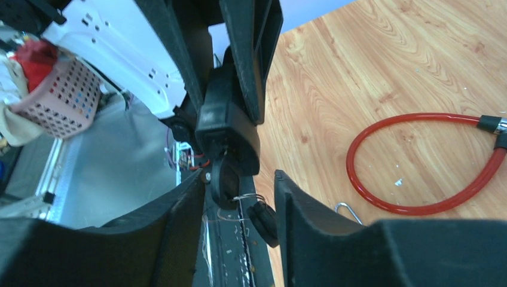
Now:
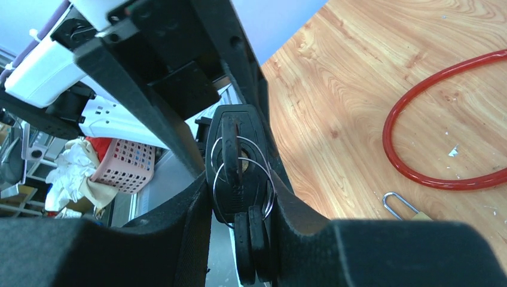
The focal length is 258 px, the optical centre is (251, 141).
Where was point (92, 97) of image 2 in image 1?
[64, 20]
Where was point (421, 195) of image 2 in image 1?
[367, 211]
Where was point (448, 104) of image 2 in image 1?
[404, 143]
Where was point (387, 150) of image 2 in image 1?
[349, 167]
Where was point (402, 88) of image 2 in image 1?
[371, 117]
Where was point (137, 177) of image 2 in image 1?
[71, 122]
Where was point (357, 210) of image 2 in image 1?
hidden
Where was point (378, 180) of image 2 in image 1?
[334, 190]
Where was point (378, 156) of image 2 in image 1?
[338, 169]
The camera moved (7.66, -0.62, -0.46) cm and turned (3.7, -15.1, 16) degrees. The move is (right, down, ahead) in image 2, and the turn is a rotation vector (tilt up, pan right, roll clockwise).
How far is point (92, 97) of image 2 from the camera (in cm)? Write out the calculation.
Same point in image 1: (64, 20)
Lens distortion: small
Corrected for the turn = (64, 20) rotated by (-3.7, 15.1, -16) degrees = (136, 93)
Disparity in x = 136 - 92 = 44 px
Pixels from centre = 136 - 251 = -115 px
Depth = (focal length × move right - pixels from centre × move ahead) / disparity = (258 × 7.66 - (-115) × (-0.46)) / 44 = (1976.28 - 52.9) / 44 = 1923.38 / 44 = 43.7 cm
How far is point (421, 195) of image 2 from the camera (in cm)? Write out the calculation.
Same point in image 1: (367, 211)
Lens distortion: small
Corrected for the turn = (367, 211) rotated by (-3.7, 15.1, -16) degrees = (487, 191)
Disparity in x = 487 - 421 = 66 px
Pixels from centre = 487 - 251 = 236 px
Depth = (focal length × move right - pixels from centre × move ahead) / disparity = (258 × 7.66 - 236 × (-0.46)) / 66 = (1976.28 - (-108.56)) / 66 = 2084.84 / 66 = 31.6 cm
